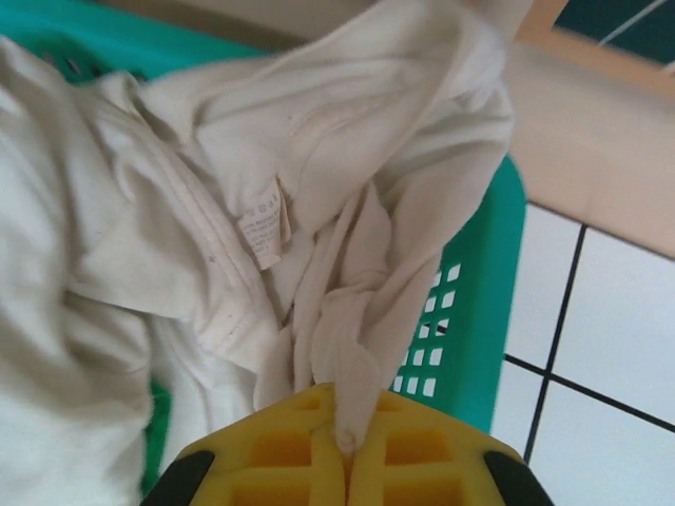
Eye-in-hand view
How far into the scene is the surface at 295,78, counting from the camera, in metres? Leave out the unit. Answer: 0.146
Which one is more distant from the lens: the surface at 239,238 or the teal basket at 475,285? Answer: surface at 239,238
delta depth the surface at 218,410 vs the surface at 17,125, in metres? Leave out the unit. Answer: 0.037
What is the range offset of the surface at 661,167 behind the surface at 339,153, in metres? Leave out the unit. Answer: 0.048
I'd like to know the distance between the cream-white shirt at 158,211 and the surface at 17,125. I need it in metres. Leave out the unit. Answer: 0.049
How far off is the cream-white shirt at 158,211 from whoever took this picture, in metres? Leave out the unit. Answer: 0.153
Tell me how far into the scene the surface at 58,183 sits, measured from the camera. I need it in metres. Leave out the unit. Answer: 0.137
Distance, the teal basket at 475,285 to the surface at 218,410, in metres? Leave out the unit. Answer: 0.111
